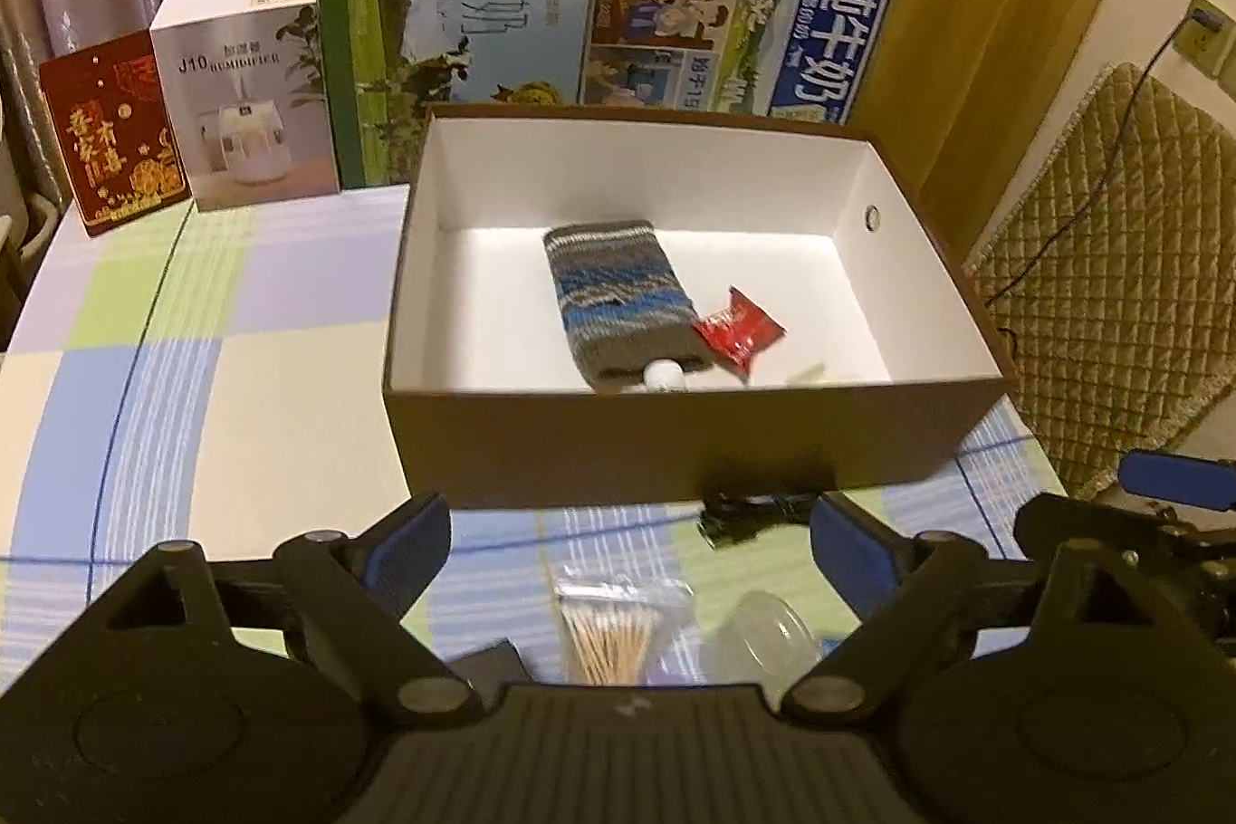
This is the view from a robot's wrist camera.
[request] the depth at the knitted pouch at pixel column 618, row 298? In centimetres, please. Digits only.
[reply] 47.2
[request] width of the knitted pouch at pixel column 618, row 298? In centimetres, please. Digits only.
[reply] 9.1
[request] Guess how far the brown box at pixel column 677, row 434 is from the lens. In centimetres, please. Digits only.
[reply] 33.2
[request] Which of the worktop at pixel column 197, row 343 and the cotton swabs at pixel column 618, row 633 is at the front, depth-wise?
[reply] cotton swabs
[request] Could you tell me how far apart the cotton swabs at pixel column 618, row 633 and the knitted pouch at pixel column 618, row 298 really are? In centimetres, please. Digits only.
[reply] 23.2
